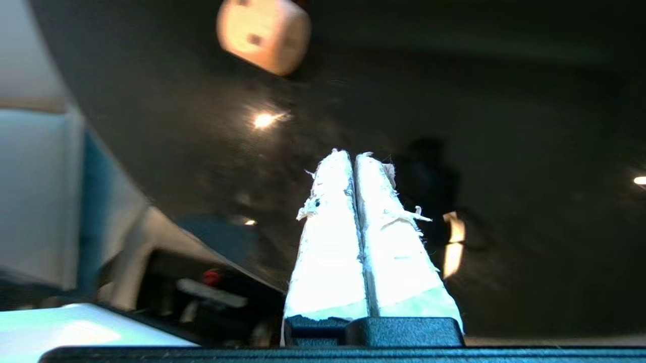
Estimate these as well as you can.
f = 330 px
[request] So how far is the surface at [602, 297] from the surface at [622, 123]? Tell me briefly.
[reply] Measured point to point, the surface at [602, 297] and the surface at [622, 123] are 12.7 centimetres apart.
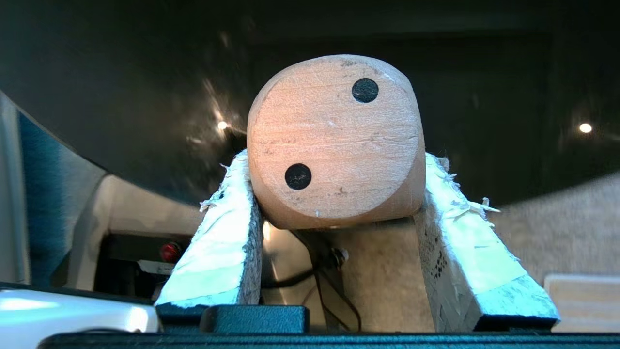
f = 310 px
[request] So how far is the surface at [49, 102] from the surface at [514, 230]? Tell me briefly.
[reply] Measured point to point, the surface at [49, 102] and the surface at [514, 230] are 74.0 centimetres apart.
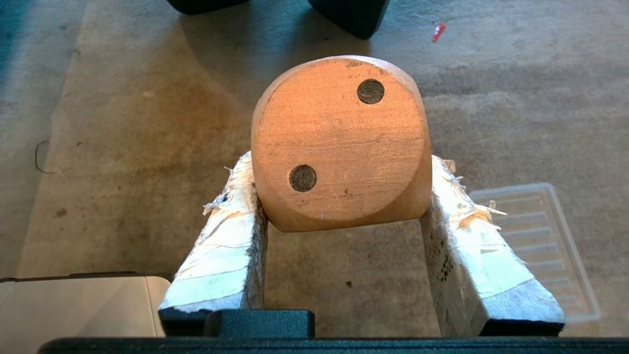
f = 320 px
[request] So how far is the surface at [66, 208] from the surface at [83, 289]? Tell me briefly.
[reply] Measured point to point, the surface at [66, 208] and the surface at [83, 289] are 42.5 centimetres apart.
